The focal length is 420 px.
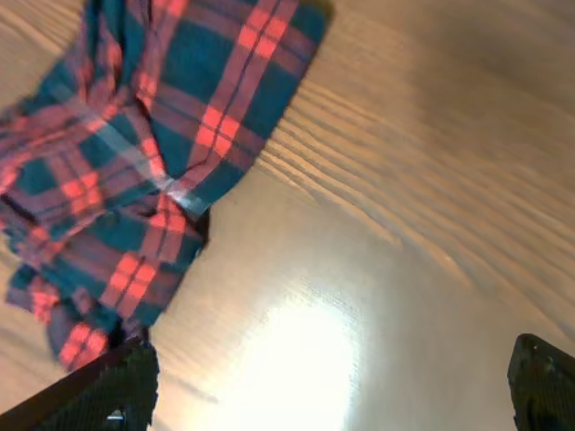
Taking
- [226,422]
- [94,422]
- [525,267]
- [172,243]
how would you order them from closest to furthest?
[94,422] → [525,267] → [172,243] → [226,422]

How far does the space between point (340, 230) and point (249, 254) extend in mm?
78

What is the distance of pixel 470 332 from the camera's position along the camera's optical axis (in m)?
0.298

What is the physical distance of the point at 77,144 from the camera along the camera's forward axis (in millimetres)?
338

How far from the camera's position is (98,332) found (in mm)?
361

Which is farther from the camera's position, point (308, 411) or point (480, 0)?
point (308, 411)

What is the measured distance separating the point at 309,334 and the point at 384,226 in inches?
4.09

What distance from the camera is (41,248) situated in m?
0.351

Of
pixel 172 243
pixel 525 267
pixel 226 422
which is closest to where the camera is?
pixel 525 267

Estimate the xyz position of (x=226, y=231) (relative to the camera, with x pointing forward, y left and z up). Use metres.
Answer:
(0.350, 0.049, -0.013)

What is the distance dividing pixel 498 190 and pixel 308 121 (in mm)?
153

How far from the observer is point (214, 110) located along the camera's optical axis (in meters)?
0.319

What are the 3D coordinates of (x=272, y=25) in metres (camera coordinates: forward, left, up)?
(0.301, 0.010, 0.138)

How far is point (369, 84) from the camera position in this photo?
0.316 m

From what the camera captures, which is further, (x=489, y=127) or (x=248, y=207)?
(x=248, y=207)

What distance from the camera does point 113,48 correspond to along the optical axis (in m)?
0.331

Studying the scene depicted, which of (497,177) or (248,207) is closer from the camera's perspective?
(497,177)

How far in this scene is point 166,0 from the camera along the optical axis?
1.043 feet

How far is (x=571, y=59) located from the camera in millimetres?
277

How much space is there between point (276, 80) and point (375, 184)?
4.25 inches

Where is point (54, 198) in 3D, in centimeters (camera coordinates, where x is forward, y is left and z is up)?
(34.3, 18.2, 1.4)

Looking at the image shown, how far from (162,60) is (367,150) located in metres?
0.171

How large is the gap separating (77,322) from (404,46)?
1.142 ft
